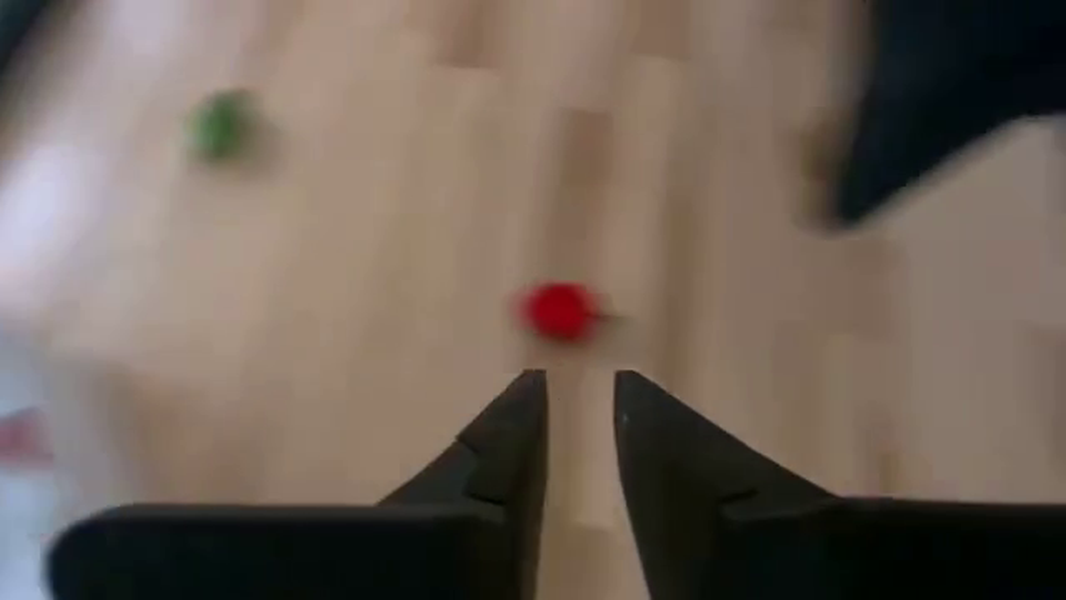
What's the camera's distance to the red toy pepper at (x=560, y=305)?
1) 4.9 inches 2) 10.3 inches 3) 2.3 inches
2
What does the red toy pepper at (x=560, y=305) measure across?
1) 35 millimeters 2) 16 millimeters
1
